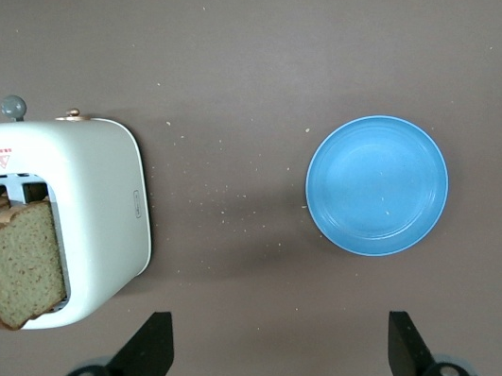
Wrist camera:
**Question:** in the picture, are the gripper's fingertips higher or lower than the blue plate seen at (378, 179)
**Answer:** Lower.

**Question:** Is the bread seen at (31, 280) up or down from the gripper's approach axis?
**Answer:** Down.

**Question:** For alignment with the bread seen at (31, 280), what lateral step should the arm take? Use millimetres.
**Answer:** Left by 255 millimetres.

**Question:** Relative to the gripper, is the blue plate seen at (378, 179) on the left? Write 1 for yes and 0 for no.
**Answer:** 0

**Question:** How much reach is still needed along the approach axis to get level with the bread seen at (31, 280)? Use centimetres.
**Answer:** ~18.3 centimetres.

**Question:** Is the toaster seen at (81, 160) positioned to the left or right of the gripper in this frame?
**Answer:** Left.

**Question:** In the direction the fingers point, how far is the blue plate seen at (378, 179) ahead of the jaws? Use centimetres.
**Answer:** ~36.6 centimetres.

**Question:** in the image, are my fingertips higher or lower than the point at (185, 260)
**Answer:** Lower.

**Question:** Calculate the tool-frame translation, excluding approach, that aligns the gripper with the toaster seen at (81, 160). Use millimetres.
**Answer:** Left by 223 millimetres, then up by 64 millimetres.

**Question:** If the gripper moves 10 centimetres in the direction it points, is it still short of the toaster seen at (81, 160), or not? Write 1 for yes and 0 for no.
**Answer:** 1

